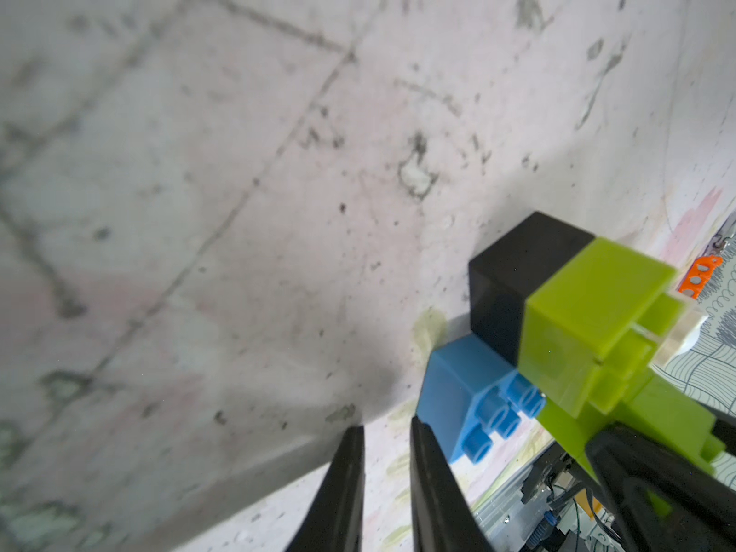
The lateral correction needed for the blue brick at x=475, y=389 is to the right.
